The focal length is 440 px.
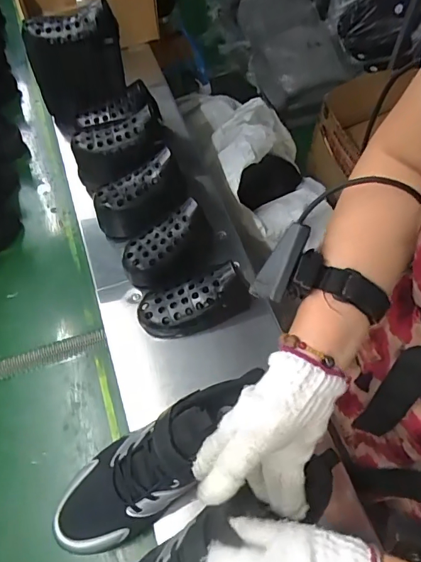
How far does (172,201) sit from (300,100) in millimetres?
1091

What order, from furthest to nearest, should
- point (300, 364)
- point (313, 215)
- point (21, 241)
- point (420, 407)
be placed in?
point (313, 215), point (21, 241), point (420, 407), point (300, 364)

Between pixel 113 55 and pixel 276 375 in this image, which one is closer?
pixel 276 375

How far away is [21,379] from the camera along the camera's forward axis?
615mm

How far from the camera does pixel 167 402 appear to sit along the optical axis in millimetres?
558

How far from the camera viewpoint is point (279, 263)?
1.212 feet

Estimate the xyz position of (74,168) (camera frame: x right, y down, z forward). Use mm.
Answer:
(-249, -203, 799)

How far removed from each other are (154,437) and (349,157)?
0.936 metres

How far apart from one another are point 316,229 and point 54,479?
2.350 feet

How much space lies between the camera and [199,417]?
40.6cm

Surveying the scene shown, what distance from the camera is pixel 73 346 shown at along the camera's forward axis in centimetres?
62.8

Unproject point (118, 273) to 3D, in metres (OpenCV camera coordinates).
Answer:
(-0.146, -0.012, 0.685)

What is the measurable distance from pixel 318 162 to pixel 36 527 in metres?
1.087

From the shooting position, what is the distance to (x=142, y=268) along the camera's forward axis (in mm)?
603

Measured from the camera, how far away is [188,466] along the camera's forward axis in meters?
0.423

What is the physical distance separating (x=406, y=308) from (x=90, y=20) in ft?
2.011

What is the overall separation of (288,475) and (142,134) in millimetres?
504

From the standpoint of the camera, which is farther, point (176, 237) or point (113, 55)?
point (113, 55)

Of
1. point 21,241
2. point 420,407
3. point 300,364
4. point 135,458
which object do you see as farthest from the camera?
point 21,241

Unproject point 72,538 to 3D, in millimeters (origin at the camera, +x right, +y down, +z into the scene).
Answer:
(-144, 269, 438)

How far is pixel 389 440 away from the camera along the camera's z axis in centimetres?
47.3

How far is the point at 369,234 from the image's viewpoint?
36.3 cm

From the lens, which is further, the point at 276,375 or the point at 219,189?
the point at 219,189
